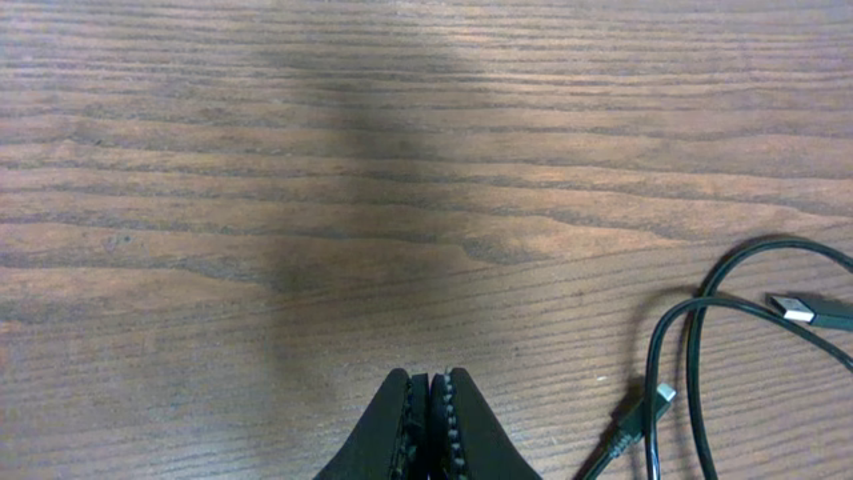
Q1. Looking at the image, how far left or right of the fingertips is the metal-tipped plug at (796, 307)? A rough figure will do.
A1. 7 inches to the right

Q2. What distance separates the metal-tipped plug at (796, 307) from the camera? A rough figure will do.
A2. approximately 8 inches

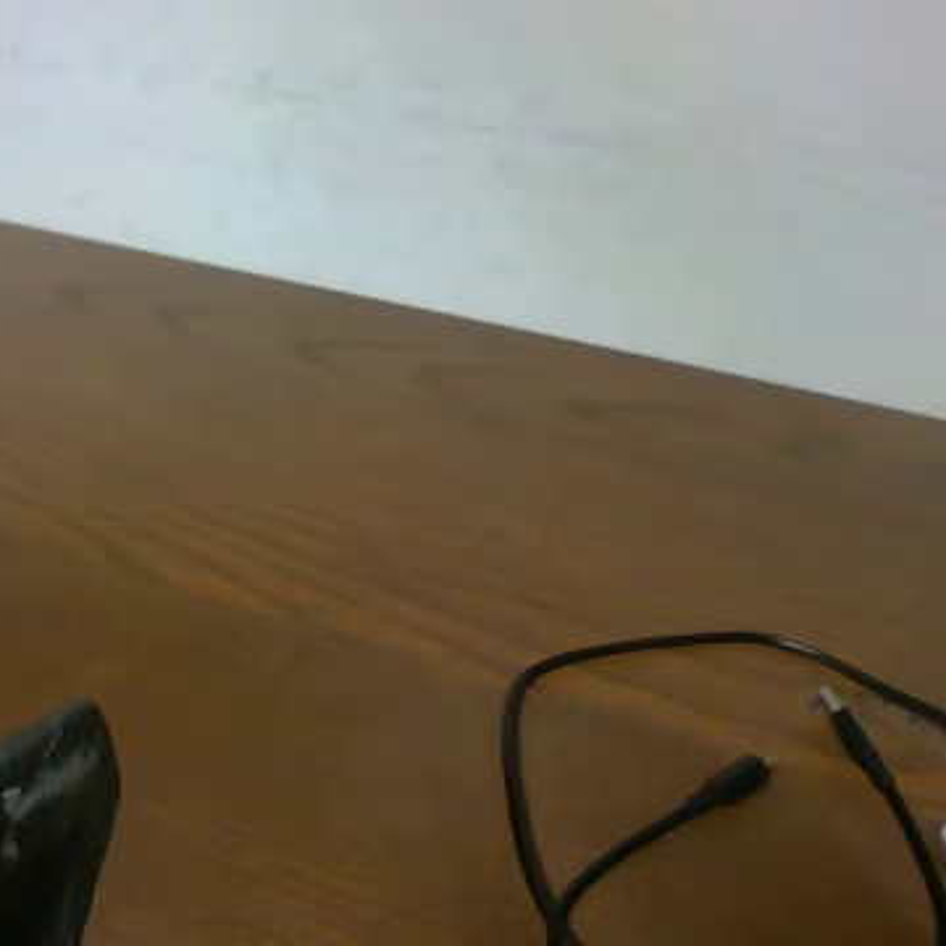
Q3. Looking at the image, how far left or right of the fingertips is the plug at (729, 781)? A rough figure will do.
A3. 3 inches to the right

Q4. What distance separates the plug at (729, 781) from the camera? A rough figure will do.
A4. approximately 12 inches

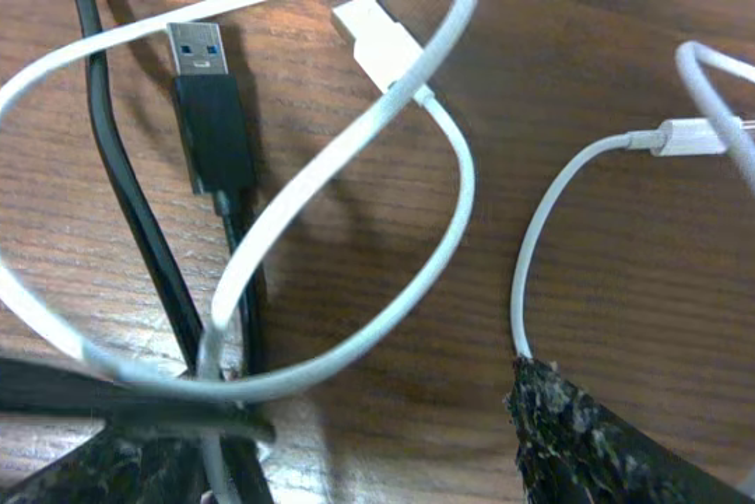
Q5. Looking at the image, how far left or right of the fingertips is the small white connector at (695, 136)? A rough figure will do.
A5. 4 inches to the right

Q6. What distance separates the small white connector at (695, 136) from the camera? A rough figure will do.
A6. approximately 5 inches

